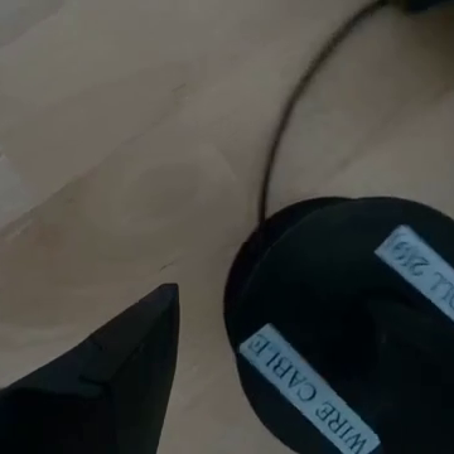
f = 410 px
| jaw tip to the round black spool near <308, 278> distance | 21 millimeters |
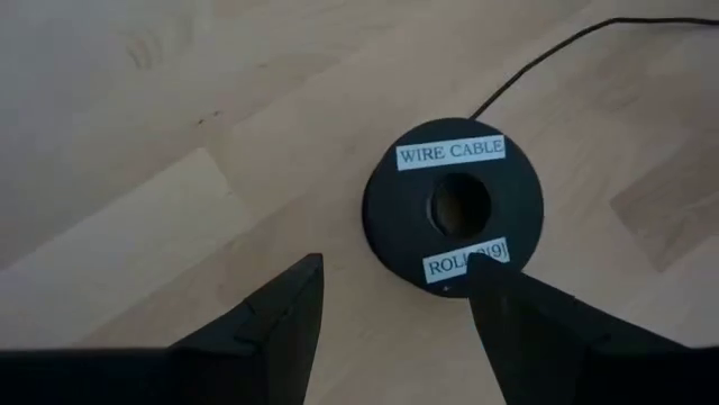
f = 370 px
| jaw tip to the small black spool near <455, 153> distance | 53 millimeters |
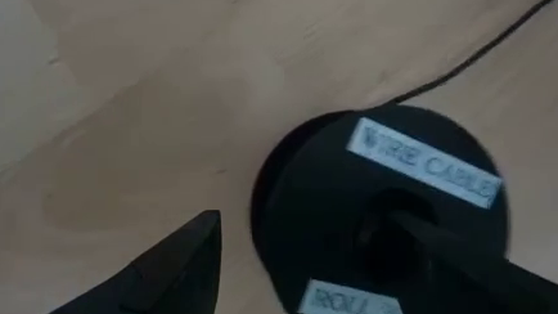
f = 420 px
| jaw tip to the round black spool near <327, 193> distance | 13 millimeters |
